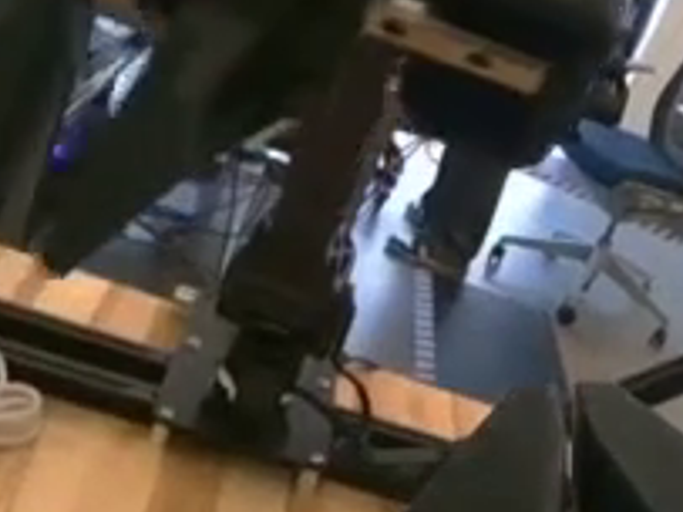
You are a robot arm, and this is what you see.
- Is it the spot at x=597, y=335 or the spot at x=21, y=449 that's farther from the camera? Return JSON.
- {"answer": "spot at x=597, y=335"}
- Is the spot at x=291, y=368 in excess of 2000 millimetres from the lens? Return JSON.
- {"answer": false}
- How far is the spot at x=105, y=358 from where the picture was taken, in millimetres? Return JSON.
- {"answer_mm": 804}
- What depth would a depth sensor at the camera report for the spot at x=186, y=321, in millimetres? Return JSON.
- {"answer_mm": 877}
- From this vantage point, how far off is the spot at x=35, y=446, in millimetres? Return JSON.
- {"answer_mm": 713}
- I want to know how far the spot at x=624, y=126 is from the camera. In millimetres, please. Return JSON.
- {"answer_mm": 3437}
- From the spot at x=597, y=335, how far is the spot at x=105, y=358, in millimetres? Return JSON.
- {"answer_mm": 2698}
